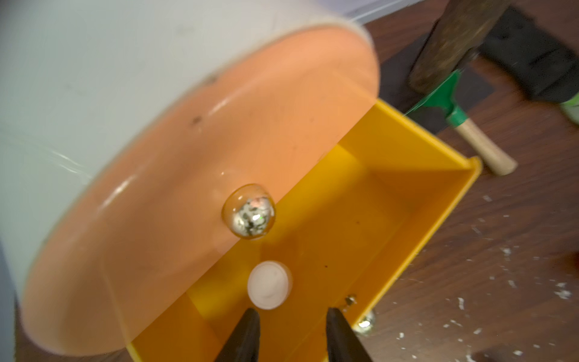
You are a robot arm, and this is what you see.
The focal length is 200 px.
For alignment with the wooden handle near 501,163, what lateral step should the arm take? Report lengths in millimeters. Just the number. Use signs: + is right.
289
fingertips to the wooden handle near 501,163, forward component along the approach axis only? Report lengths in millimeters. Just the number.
203
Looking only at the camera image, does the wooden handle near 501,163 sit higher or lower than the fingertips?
higher
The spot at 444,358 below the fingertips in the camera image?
yes
